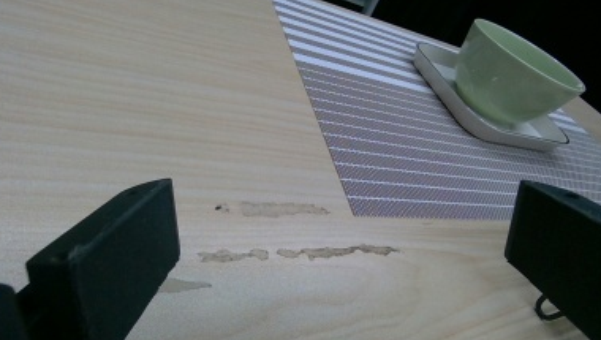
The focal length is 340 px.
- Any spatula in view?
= no
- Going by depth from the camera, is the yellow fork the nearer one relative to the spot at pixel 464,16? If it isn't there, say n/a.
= n/a
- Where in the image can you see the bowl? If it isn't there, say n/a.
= 513,73
